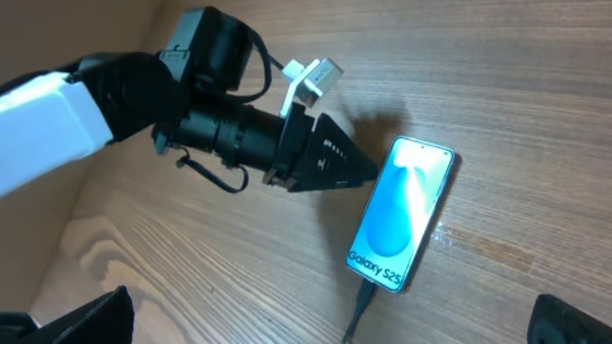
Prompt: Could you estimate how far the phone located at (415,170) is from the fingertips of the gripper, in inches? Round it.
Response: 13

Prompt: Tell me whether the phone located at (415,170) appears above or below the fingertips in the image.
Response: above

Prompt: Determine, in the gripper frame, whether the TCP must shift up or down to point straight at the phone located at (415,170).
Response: down

